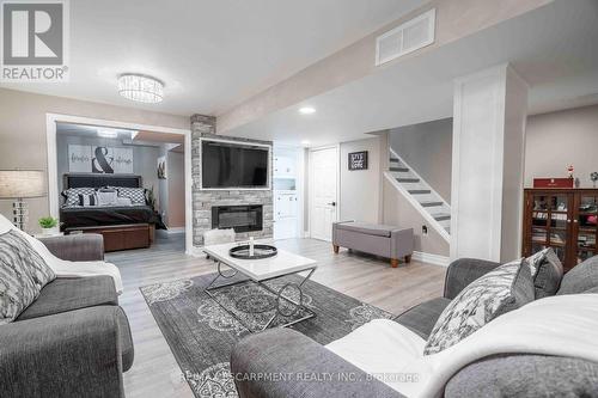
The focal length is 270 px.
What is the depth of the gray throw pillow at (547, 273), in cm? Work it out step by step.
Edges: (550, 248), (541, 298)
Real size ≈ 21.4 cm
Size in pixels = √((550 − 541)² + (298 − 248)²) = 51 px
Depth = focal length × real size ÷ size in pixels = 270 × 21.4 ÷ 51 = 113.3 cm
